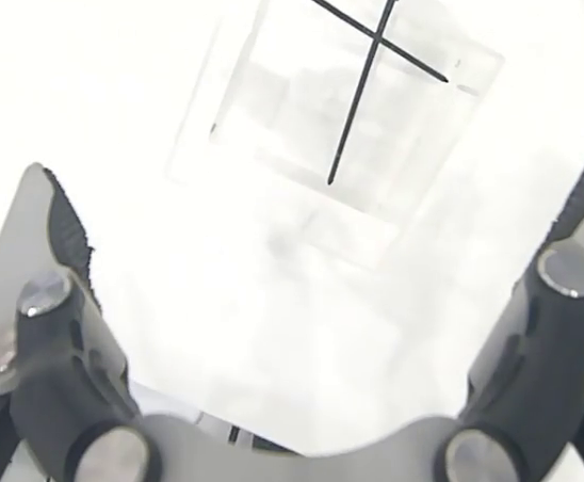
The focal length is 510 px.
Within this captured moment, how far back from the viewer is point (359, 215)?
0.726ft

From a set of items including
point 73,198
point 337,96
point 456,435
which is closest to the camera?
point 456,435

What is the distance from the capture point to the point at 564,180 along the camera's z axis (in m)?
0.20

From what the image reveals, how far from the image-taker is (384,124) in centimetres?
19.8

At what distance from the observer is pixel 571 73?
0.17 m

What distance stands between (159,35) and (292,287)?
133 mm

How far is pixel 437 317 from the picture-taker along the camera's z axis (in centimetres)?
24.1

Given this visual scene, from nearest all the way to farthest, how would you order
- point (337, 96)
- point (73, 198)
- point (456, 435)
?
point (456, 435) < point (337, 96) < point (73, 198)

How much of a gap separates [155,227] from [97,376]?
16.7 centimetres

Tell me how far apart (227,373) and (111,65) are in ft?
0.56

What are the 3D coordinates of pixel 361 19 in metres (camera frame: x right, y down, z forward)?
(0.030, -0.089, 0.178)

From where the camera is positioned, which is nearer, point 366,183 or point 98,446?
point 98,446

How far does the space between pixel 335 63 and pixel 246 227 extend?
0.290 ft

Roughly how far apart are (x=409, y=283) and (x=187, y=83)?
0.14m

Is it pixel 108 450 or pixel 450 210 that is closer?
pixel 108 450

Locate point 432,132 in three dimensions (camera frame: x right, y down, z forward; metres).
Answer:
(0.061, -0.047, 0.196)

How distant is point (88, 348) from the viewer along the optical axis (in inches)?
3.34

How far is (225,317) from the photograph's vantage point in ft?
0.86

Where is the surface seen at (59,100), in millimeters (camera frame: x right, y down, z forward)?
(-106, -66, 217)

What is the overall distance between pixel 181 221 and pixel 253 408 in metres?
0.12

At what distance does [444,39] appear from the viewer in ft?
0.58

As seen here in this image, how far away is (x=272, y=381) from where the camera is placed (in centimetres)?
27.8

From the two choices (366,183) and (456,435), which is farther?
(366,183)
